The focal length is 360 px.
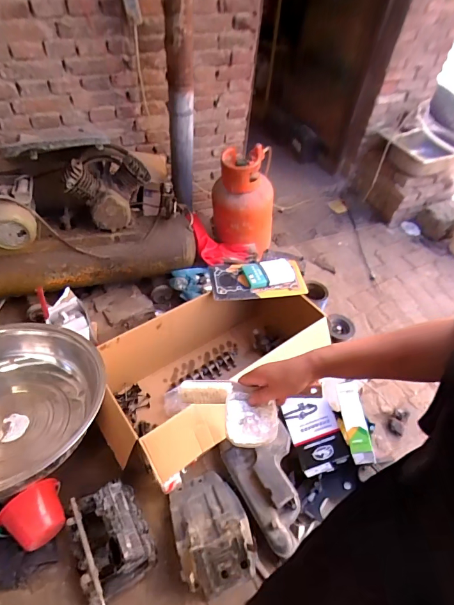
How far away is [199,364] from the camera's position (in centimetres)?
163.7

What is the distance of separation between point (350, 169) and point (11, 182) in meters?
2.03

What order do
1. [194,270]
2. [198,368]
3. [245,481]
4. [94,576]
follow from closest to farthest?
[94,576], [245,481], [198,368], [194,270]

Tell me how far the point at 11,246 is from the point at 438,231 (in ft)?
7.84

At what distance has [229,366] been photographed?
1633mm

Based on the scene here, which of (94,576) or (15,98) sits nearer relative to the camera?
(94,576)

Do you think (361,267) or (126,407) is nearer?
(126,407)

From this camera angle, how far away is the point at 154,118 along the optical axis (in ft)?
6.03

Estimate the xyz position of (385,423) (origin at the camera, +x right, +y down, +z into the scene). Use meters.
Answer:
(0.657, 0.501, 1.511)

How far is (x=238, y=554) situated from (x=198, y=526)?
0.14 meters

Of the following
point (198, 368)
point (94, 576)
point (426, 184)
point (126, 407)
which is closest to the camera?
point (94, 576)

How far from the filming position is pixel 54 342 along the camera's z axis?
3.976 ft

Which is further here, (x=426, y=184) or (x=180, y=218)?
(x=426, y=184)

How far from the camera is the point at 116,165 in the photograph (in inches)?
63.22

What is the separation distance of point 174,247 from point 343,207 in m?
1.43

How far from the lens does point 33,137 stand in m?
1.60

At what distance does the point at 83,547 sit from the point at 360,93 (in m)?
2.55

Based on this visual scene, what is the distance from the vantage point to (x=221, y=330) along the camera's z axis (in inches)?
65.70

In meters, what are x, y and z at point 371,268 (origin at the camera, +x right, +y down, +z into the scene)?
(0.858, -0.203, 2.155)

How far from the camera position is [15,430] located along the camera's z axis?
1.12 metres

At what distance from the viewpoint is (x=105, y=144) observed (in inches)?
55.46

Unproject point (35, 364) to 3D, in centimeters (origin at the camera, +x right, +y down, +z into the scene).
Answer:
(-67.3, 21.7, 127.9)

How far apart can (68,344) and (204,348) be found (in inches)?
24.59
